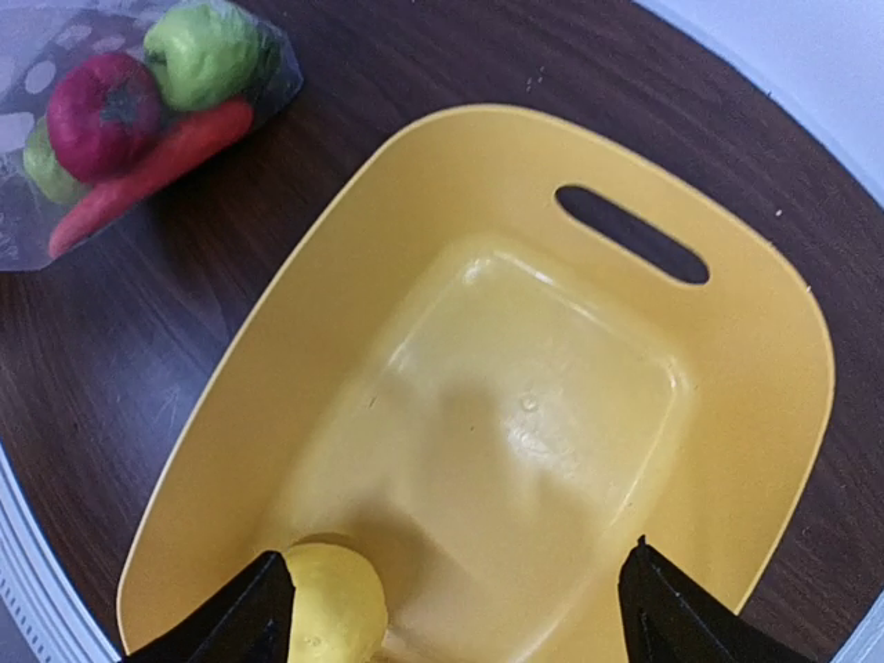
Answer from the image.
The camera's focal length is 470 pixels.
Q1. Going to the orange carrot at pixel (x=156, y=158) and then back again, does the gripper move rightward first, in the camera's view?
A1. No

Q2. Compared with the orange carrot at pixel (x=156, y=158), which side edge of the frame is the yellow fruit at pixel (x=334, y=602) farther from, right or left?
A2. Left

Q3. Relative to the yellow fruit at pixel (x=334, y=602), does the gripper go away from or toward it when sliding slightly left in the camera's view?
A3. Toward

